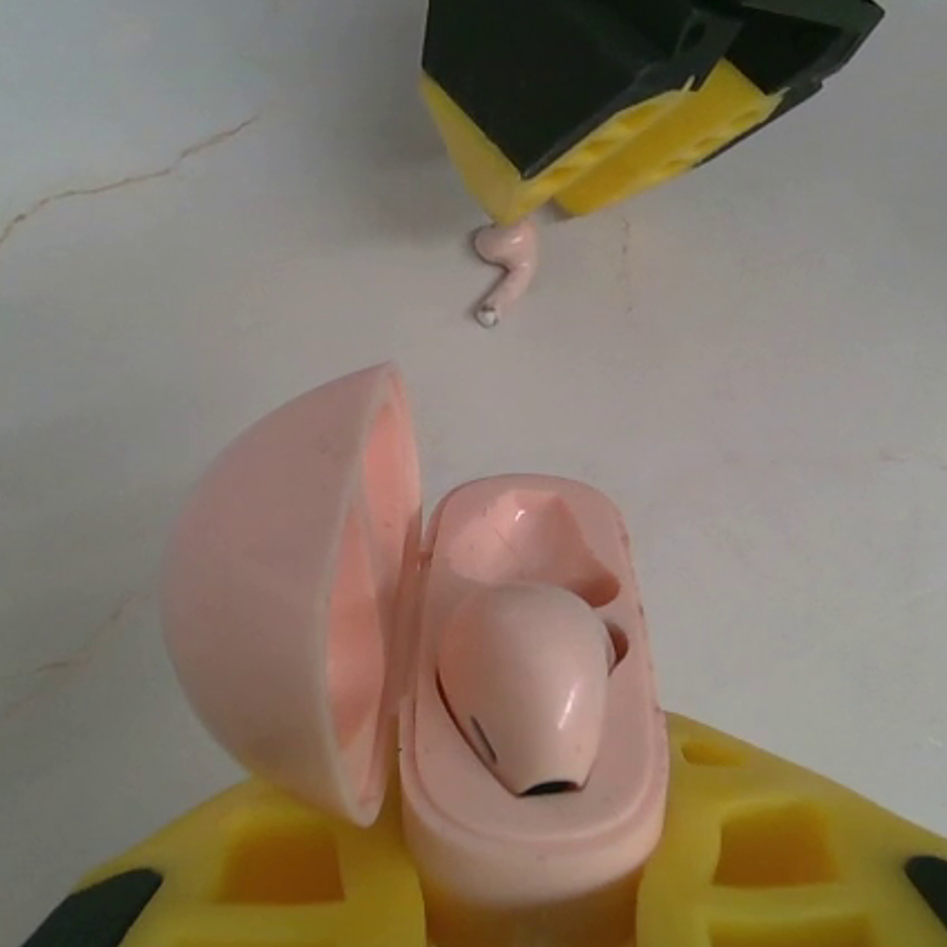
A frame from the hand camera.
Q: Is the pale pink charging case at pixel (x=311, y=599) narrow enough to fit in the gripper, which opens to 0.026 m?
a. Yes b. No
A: b. No
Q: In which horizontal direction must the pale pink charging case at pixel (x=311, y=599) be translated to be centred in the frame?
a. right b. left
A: a. right
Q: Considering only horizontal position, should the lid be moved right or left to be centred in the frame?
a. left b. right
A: b. right
